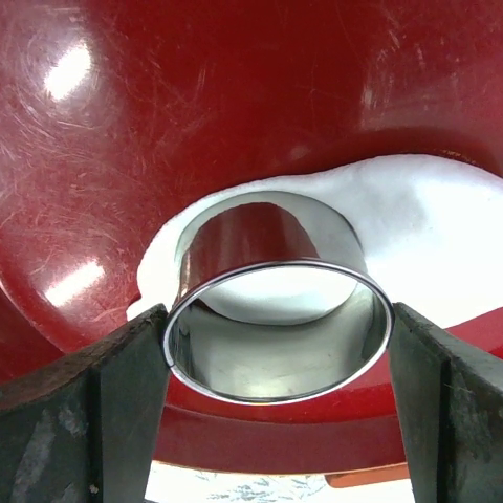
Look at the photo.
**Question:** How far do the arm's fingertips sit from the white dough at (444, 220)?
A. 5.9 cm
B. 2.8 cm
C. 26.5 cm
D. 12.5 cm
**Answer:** A

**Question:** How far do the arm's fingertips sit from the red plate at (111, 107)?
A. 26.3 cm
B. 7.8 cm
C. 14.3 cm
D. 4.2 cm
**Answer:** B

